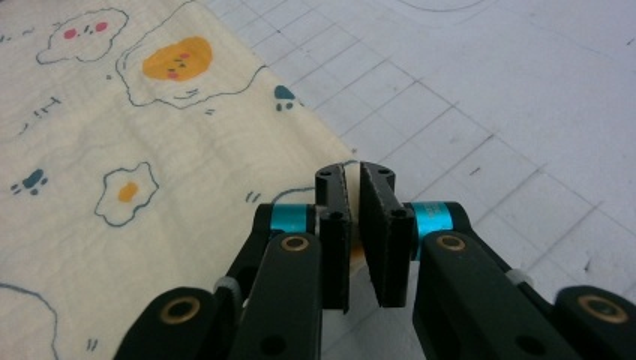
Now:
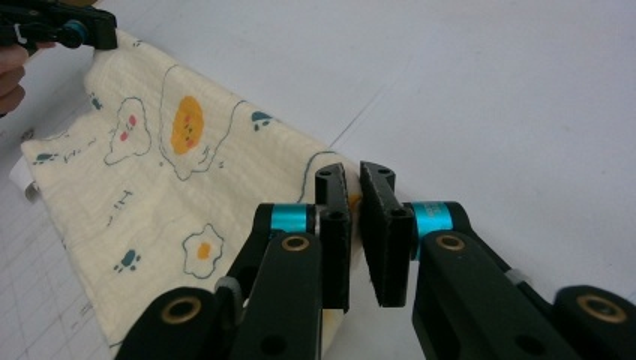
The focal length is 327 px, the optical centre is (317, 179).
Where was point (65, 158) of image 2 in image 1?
out of view
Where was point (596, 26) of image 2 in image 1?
out of view
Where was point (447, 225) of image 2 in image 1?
on the gripper
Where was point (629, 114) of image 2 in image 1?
out of view
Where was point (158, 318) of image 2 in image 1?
on the gripper
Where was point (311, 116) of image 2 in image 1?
out of view
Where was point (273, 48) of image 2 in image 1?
out of view
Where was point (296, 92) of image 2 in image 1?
out of view
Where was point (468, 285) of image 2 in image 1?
on the gripper
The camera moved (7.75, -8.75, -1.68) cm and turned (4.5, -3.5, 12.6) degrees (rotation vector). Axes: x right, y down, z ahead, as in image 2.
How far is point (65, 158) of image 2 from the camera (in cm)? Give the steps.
Match in image 1: out of view, so can't triangulate
Estimated depth: about 26.3 cm
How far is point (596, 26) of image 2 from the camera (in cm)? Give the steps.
Match in image 1: out of view, so can't triangulate
Estimated depth: about 16.1 cm
